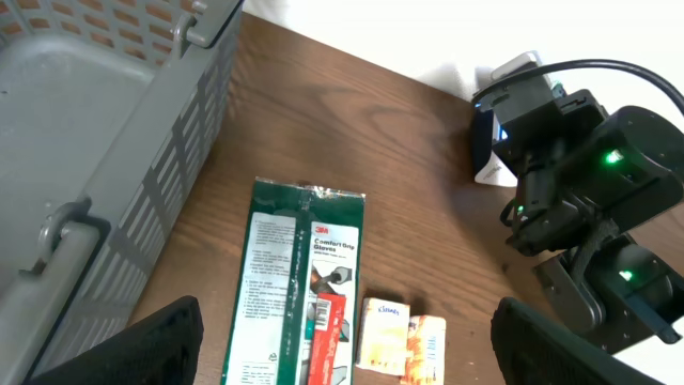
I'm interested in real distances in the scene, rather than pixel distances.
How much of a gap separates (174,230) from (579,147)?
38.9cm

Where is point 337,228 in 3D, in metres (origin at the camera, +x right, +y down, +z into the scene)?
(-0.010, 0.043, 0.431)

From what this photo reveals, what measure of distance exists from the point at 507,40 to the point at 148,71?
0.474 metres

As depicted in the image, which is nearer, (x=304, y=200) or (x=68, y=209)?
(x=68, y=209)

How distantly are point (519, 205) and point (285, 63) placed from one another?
37.4 cm

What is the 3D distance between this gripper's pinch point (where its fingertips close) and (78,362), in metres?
0.058

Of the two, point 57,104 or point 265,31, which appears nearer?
point 57,104

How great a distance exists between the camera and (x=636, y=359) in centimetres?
49.9

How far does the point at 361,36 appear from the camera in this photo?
0.519 metres

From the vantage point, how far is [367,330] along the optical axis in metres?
0.379

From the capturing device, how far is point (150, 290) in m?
0.356

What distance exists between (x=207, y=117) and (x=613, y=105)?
59.0 cm

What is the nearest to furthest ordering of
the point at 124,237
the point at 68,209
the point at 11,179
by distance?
the point at 68,209, the point at 124,237, the point at 11,179

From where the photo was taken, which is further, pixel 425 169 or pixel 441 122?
pixel 441 122

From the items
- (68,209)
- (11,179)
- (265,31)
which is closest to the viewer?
(68,209)

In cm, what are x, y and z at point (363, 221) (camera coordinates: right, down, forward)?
(2.5, 3.7, 45.4)

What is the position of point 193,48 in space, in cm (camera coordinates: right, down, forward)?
(-10.6, -10.2, 24.2)

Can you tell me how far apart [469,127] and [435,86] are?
0.090m

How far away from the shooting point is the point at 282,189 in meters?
0.432

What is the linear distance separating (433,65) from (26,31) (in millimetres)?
522

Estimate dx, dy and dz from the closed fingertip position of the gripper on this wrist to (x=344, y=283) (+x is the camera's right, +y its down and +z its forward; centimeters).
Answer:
(0.1, 7.2, 31.2)

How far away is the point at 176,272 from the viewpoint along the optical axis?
14.52 inches

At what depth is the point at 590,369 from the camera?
0.060 metres

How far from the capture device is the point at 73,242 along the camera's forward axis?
16.6cm

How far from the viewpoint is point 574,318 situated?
258 millimetres

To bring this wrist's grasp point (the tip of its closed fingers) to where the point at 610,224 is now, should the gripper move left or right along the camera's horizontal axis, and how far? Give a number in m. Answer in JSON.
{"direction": "right", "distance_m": 0.191}

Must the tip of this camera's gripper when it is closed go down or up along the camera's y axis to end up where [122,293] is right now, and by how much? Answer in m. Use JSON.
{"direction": "down", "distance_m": 0.043}
